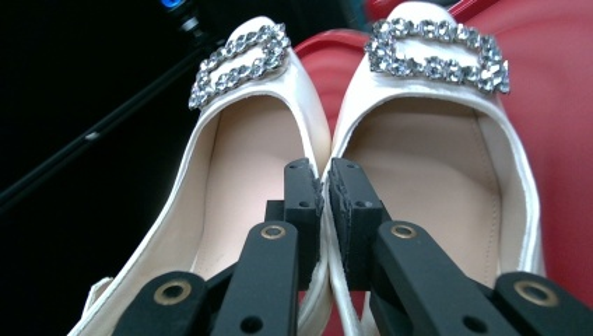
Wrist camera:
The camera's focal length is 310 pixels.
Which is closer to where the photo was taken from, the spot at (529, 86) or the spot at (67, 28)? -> The spot at (529, 86), by the look of it.
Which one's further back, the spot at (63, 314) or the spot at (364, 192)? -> That would be the spot at (63, 314).
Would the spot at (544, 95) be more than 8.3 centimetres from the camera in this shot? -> Yes.
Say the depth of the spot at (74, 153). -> The camera is 80.3 centimetres from the spot at (74, 153).
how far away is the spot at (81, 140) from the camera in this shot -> Somewhere near 81.4 centimetres.
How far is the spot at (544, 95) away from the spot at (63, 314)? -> My estimate is 110.2 centimetres.
